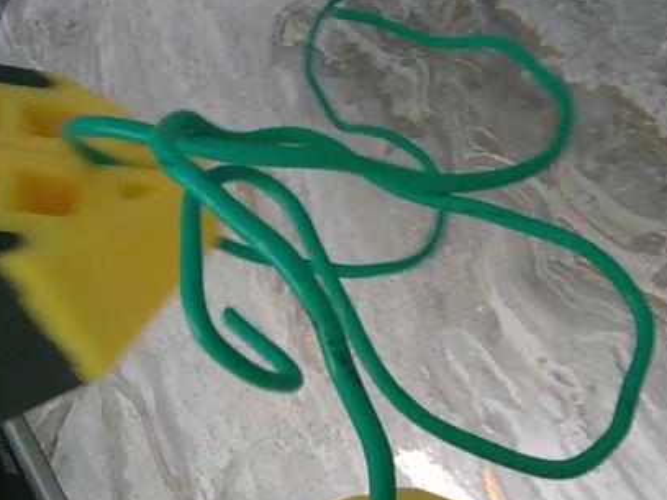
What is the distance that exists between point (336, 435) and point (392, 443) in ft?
0.085

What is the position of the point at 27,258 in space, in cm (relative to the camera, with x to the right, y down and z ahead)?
(-4.5, 0.1, 9.8)

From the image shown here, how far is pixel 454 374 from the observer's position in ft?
0.695

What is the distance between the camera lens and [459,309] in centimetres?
21.5

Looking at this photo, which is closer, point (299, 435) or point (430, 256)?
point (430, 256)

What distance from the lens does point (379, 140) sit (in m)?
0.249

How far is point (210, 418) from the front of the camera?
0.286 m

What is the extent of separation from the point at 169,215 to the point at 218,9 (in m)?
0.245

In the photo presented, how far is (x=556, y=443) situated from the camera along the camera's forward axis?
7.31 inches

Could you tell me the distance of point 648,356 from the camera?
17.0cm

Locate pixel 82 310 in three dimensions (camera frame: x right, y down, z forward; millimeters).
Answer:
(-41, 10, 108)

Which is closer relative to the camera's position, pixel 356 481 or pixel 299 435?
pixel 356 481

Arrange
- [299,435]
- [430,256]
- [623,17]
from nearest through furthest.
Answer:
[623,17] < [430,256] < [299,435]

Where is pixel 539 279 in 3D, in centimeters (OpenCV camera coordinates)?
(6.5, 0.9, 19.8)

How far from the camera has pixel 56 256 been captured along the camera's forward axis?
10.0cm

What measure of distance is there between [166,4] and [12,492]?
0.286 m

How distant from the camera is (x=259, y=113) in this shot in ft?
0.976

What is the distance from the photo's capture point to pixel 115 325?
115 millimetres

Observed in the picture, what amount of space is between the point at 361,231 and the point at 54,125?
5.49 inches

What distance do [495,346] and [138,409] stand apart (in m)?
0.197

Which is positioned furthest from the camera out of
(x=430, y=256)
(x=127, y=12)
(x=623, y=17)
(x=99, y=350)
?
(x=127, y=12)

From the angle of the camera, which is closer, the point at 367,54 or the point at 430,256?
the point at 430,256

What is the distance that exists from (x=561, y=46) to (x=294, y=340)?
0.483 ft
